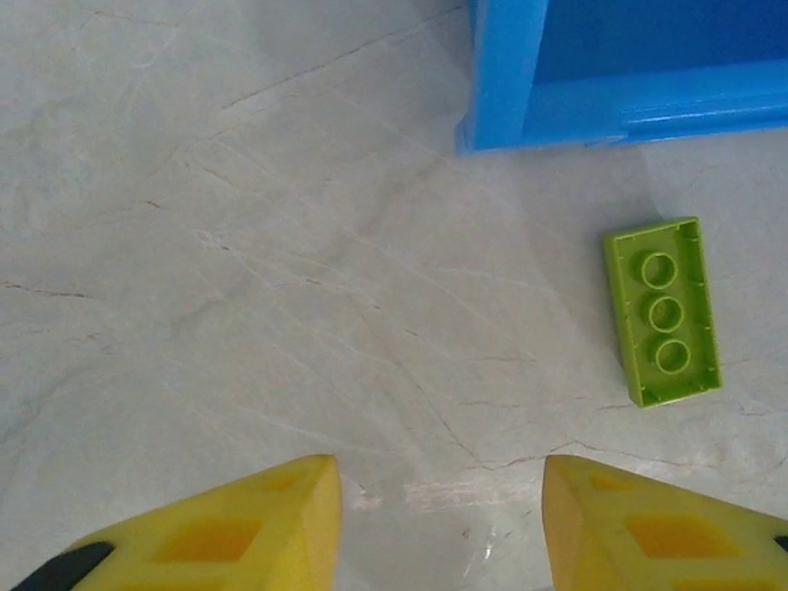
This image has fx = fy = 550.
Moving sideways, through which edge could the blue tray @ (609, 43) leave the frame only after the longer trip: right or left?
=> Left.
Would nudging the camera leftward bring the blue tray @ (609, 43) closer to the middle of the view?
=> No.
